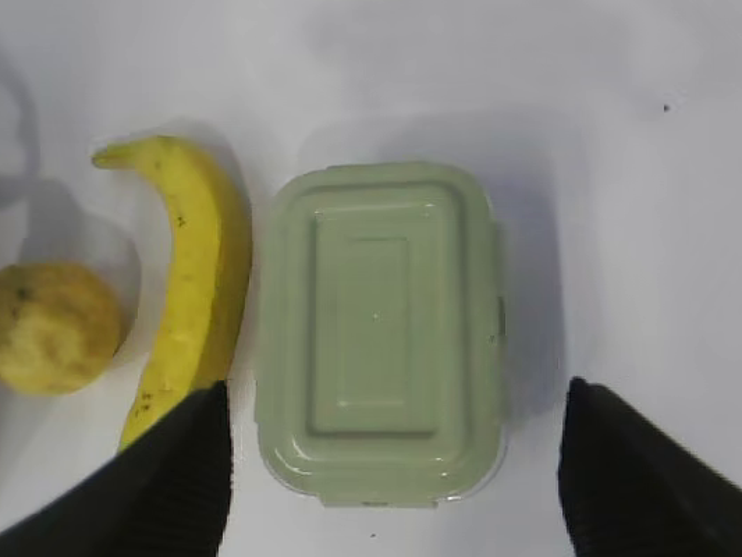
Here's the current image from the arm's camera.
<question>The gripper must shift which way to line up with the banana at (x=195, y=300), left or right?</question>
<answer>left</answer>
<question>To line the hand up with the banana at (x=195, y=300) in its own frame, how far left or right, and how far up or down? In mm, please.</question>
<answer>93 mm left and 70 mm down</answer>
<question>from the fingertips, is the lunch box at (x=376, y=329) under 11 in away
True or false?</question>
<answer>true</answer>
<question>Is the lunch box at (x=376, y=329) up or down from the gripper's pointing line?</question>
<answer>down</answer>
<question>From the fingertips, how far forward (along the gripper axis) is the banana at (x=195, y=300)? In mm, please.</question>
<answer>about 203 mm</answer>
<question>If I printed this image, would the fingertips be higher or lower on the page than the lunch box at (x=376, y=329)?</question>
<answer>lower</answer>
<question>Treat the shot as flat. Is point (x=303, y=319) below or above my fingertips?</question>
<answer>above</answer>
